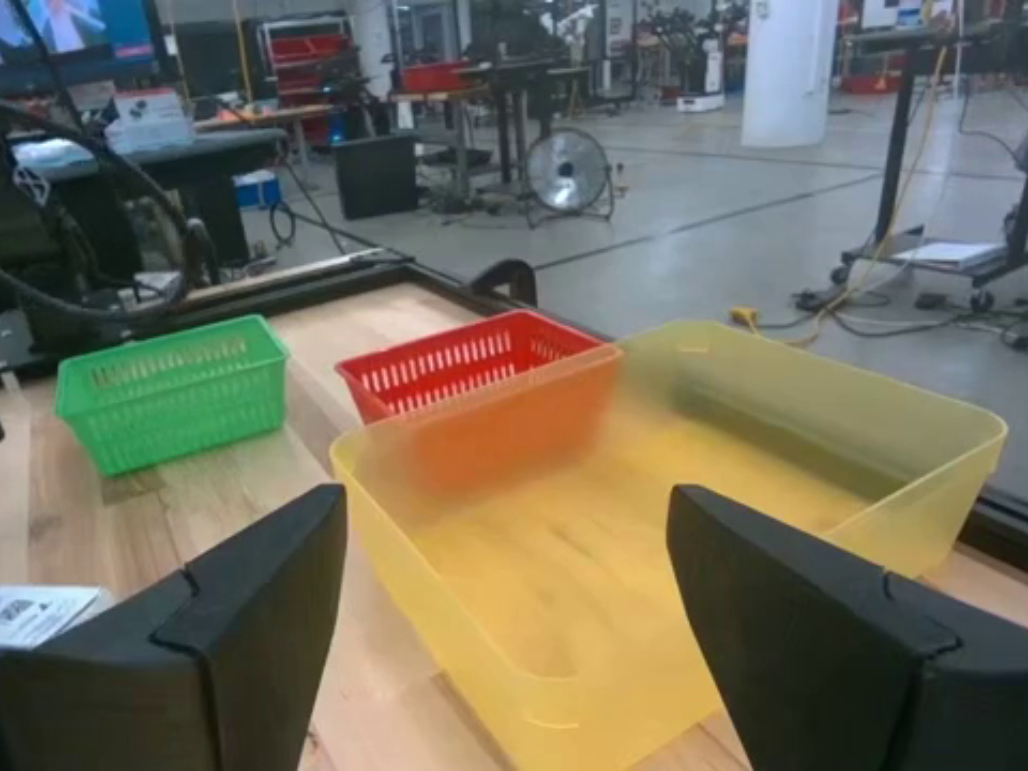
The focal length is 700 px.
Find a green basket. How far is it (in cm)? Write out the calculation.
Position in the image: (163, 397)
Endpoints: (67, 422), (283, 368)
Span in the image = sqrt((283 - 67)**2 + (422 - 368)**2) = 223 px
Real span ~ 14.1 cm
Distance = focal length * real span / span in the image = 700 * 14.1 / 223 = 44.3 cm
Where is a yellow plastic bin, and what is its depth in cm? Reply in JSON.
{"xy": [523, 564], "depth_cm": 34.6}
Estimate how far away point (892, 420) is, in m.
0.340
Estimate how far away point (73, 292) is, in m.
0.654
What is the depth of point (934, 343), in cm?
244.8
